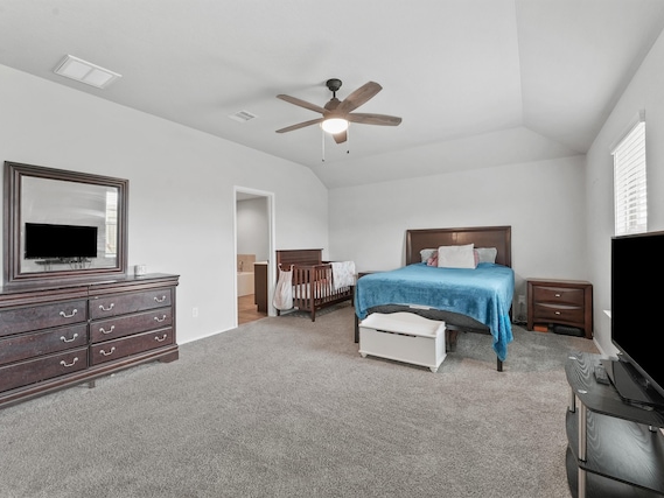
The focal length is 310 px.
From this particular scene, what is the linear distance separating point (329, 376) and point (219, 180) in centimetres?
295

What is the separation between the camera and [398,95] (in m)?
3.13

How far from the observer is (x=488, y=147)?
4635 mm

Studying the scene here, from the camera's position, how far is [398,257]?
5.90 meters

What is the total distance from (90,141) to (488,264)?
17.0 feet

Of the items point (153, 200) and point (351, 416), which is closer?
point (351, 416)

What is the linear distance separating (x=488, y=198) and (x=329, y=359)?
3.73 metres

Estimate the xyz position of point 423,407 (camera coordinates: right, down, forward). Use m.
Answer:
(0.64, 1.13, 2.27)

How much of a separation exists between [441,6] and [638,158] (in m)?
1.77

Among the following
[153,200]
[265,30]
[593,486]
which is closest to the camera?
[593,486]

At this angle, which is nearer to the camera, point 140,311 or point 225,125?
point 140,311

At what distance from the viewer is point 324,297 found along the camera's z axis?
202 inches

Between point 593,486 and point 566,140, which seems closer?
point 593,486

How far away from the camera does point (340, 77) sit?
2725mm

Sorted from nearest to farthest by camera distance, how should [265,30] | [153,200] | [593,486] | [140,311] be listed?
[593,486]
[265,30]
[140,311]
[153,200]

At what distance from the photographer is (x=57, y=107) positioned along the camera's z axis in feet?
9.10

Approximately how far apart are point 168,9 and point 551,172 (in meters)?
5.02

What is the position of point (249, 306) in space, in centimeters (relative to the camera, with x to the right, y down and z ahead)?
(-162, 111, 603)

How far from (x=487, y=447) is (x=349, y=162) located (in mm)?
4670

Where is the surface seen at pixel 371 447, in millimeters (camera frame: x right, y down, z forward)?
(225, 1150, 1830)

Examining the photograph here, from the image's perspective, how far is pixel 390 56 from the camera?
2464 millimetres

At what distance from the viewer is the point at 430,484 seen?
156cm

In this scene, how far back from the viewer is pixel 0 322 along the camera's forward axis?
210 centimetres
